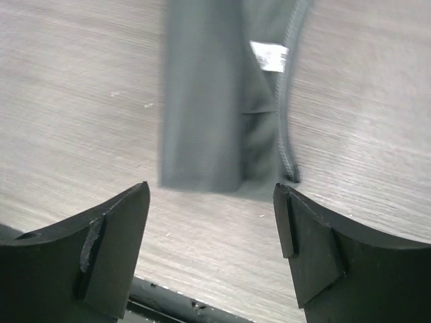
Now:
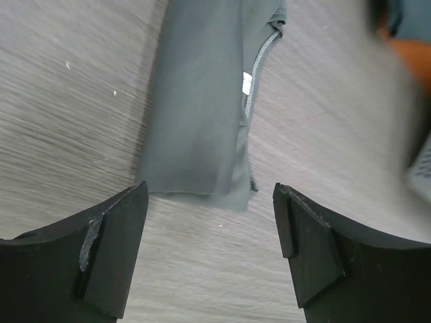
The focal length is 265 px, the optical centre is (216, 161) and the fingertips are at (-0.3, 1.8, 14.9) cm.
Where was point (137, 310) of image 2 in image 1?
[188, 275]
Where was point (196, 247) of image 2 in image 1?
[236, 234]
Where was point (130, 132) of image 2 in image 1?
[162, 136]
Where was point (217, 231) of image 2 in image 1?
[258, 221]
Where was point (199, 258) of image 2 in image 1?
[240, 243]
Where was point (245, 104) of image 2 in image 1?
[276, 83]
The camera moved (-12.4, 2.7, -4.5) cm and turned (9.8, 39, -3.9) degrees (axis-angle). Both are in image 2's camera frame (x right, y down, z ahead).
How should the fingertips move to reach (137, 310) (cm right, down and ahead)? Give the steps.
Match in image 1: (188, 275)
Lens distortion: small
Without the rotation = (188, 275) rotated by (-9.8, -39, 3.9) degrees = (-90, 394)
Parallax in x = -90 − 137 = -227 px
Pixels from centre = -90 − 216 = -306 px
Depth = (focal length × move right − pixels from centre × move ahead) ÷ parallax = (265 × (-12.4) − (-306) × (-4.5)) ÷ (-227) = (-3286 − 1377) ÷ (-227) = -4663 ÷ (-227) = 20.5 cm
Right of the camera ≈ -6.2 cm
Down from the camera ≈ 11.7 cm
From the fingertips = (right, down, depth) − fingertips = (-6.2, 11.7, 20.5) − (-0.3, 1.8, 14.9) = (-5.9, 9.9, 5.6) cm
Is that point where the fingertips would close? no
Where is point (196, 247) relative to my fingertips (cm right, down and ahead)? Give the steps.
Match in image 1: (236, 234)
Lens distortion: small
Without the rotation = (236, 234) rotated by (-9.8, -39, 3.9) degrees = (16, 305)
Parallax in x = 16 − 196 = -180 px
Pixels from centre = 16 − 216 = -200 px
Depth = (focal length × move right − pixels from centre × move ahead) ÷ parallax = (265 × (-12.4) − (-200) × (-4.5)) ÷ (-180) = (-3286 − 900) ÷ (-180) = -4186 ÷ (-180) = 23.3 cm
Right of the camera = (x − centre x) × depth ÷ focal length = (196 − 216) × 23.3 ÷ 265 = -1.8 cm
Down from the camera = (y − centre y) × depth ÷ focal length = (247 − 161) × 23.3 ÷ 265 = 7.6 cm
From the fingertips = (right, down, depth) − fingertips = (-1.8, 7.6, 23.3) − (-0.3, 1.8, 14.9) = (-1.5, 5.8, 8.4) cm
Is that point where the fingertips would close? no
